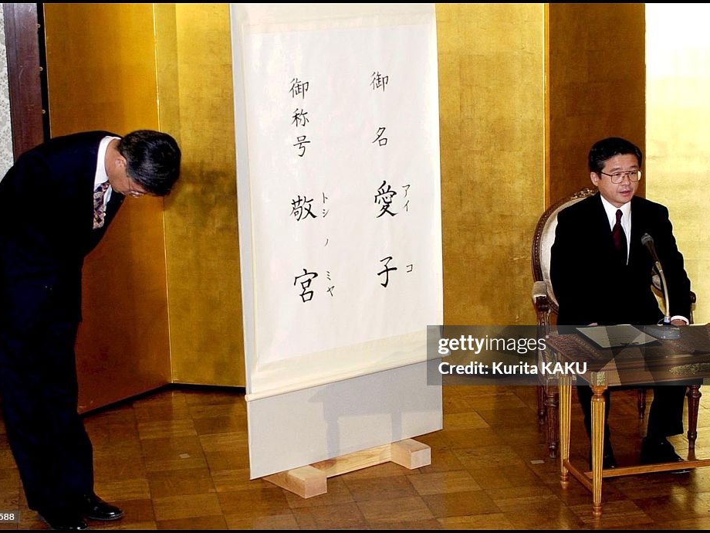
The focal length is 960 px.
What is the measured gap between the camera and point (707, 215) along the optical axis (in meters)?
4.52

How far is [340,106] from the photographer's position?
3.17 meters

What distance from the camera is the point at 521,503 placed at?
3.23 metres

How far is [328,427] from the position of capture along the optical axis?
3355mm

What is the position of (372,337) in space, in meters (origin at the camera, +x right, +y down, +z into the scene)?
(0.06, 0.25, 3.39)

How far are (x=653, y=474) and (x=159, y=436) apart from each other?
6.35 feet

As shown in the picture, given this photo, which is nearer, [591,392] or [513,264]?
[591,392]

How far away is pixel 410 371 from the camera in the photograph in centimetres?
352

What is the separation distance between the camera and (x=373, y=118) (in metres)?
3.26

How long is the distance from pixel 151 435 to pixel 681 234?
103 inches

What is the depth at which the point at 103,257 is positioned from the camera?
13.5ft

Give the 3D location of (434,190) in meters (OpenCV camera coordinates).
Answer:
(0.29, -0.27, 3.46)

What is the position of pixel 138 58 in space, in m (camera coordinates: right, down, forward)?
(-0.94, -0.90, 4.15)

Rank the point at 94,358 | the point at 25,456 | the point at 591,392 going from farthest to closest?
1. the point at 94,358
2. the point at 591,392
3. the point at 25,456

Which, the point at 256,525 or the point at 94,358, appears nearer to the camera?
the point at 256,525

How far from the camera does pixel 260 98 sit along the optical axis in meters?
2.99

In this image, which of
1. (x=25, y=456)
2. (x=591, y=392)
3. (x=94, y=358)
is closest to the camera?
(x=25, y=456)

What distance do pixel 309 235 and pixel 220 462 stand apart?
104 cm

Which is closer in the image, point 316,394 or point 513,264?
point 316,394

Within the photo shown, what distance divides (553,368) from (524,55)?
5.19ft

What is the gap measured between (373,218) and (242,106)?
63 centimetres

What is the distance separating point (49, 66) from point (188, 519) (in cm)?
188

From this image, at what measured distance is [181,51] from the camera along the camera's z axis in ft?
13.8
